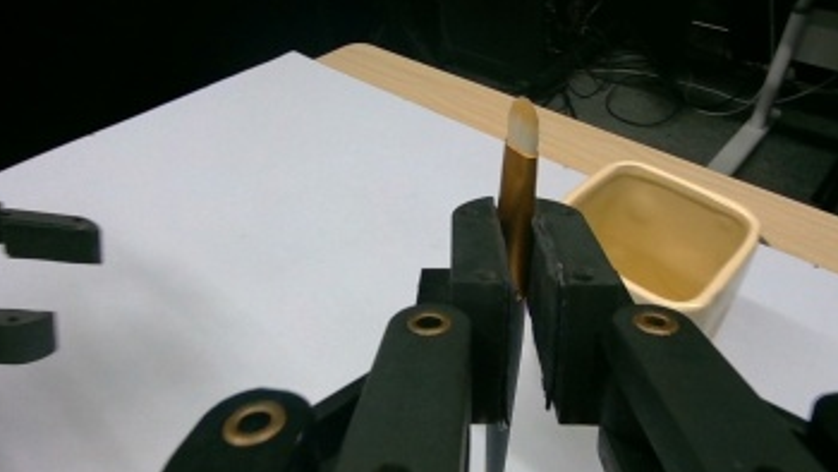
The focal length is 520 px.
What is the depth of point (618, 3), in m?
1.93
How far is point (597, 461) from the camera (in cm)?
26.3
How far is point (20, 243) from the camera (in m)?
0.24
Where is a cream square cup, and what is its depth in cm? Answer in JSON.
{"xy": [676, 233], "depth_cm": 27.6}
